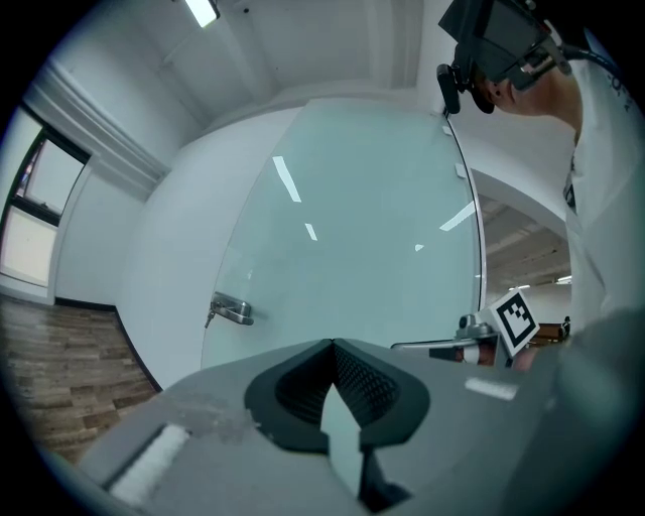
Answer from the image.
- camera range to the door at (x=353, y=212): 49.9 cm
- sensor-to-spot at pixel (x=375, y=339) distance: 40.4 cm
